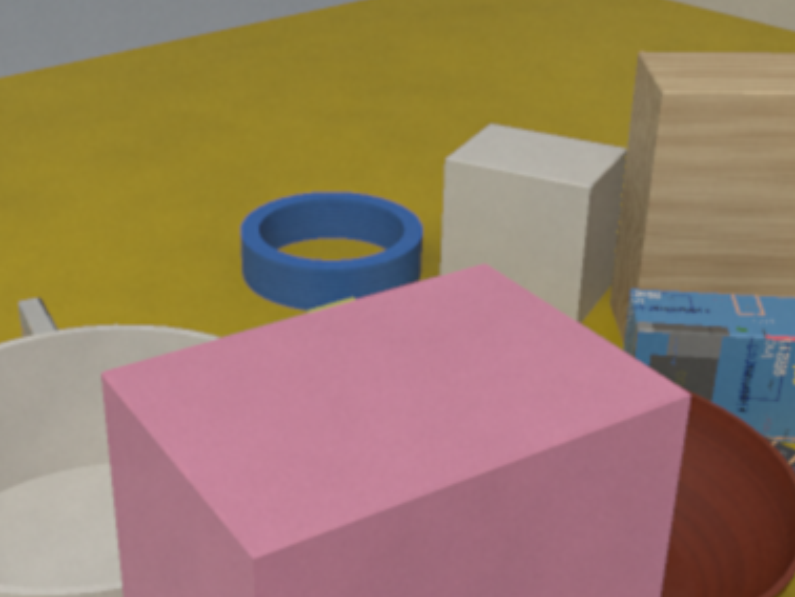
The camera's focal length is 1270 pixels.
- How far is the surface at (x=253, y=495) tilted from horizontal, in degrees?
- 0°
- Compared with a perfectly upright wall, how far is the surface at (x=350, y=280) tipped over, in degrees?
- 0°
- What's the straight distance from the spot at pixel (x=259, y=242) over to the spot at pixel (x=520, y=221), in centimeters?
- 13.3 centimetres
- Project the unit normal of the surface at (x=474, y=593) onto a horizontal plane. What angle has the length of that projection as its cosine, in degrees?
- 0°
